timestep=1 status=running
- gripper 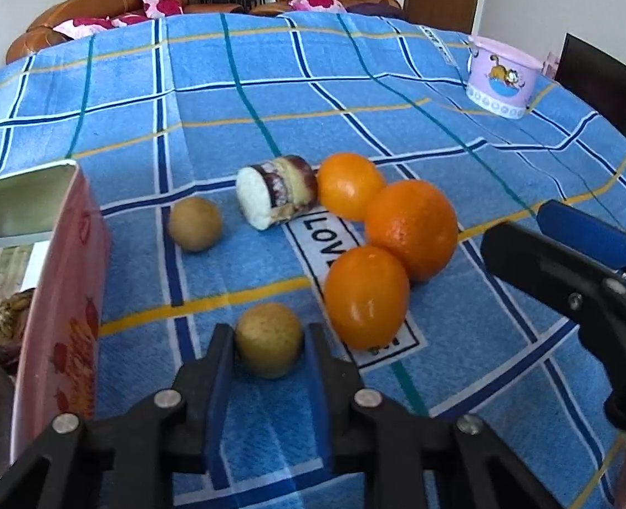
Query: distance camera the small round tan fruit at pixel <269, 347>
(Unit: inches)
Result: 4.4 inches
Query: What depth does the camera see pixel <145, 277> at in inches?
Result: 5.6 inches
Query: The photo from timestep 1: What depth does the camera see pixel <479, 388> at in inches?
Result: 5.0 inches
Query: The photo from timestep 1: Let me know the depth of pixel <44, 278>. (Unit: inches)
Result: 3.3 inches
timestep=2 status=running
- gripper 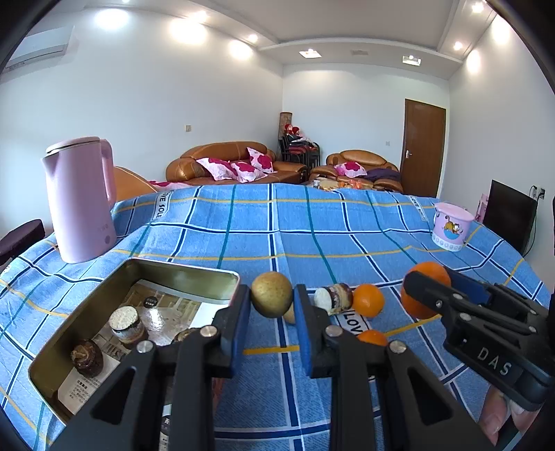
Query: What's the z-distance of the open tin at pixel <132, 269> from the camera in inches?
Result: 8.7 inches
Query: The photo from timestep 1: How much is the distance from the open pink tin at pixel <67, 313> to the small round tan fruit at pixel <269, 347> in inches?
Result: 2.9 inches
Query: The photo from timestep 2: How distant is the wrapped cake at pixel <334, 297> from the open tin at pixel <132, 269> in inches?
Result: 9.4 inches
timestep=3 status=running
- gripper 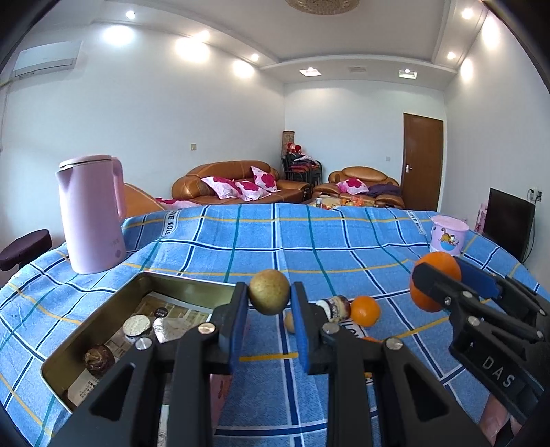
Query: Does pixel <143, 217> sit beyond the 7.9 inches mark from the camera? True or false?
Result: True
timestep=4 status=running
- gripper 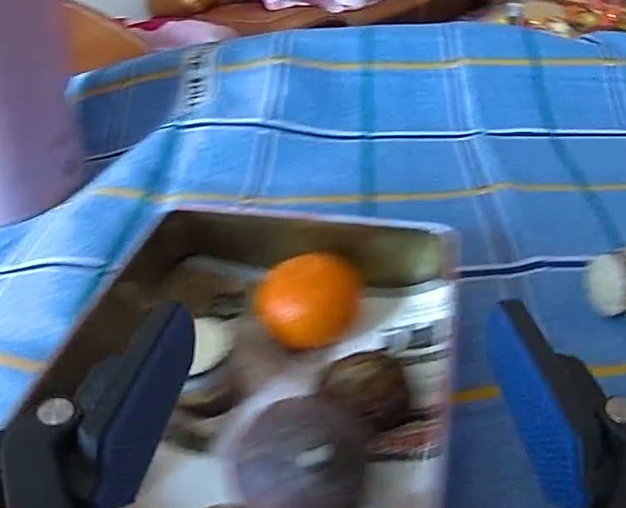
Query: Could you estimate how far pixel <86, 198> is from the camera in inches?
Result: 13.8 inches
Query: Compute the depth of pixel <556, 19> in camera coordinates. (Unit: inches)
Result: 69.9 inches
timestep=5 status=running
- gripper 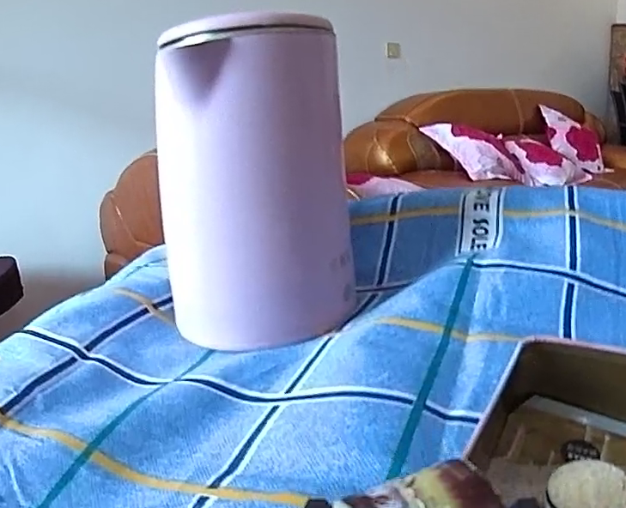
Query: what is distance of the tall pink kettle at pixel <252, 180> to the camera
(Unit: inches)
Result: 12.6 inches
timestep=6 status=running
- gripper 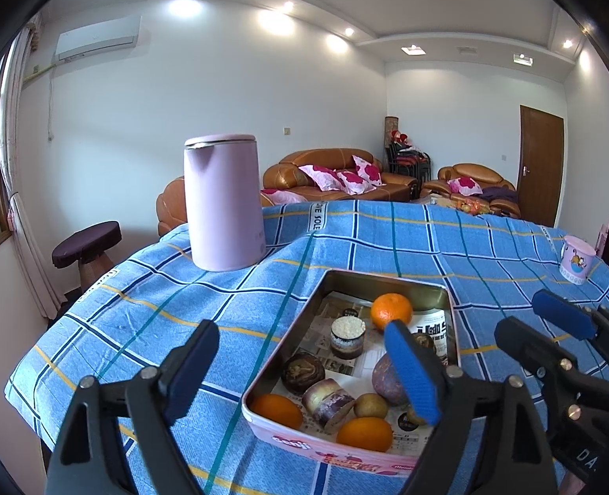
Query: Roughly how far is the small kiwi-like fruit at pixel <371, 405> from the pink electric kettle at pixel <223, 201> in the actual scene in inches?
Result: 12.6 inches
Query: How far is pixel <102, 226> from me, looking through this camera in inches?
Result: 51.6 inches
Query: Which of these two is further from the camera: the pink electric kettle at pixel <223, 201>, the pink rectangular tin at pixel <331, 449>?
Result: The pink electric kettle
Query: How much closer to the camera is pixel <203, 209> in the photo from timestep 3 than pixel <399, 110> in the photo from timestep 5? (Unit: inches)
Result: 86.3 inches
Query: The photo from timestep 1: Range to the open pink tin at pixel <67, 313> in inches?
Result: 3.7 inches
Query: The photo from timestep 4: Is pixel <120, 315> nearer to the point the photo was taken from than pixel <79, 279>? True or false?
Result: True
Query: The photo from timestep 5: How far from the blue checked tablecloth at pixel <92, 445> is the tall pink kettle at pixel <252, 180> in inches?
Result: 6.9 inches
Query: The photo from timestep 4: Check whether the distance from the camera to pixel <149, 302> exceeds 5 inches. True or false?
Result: True
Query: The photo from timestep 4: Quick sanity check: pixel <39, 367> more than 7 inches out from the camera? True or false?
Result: True
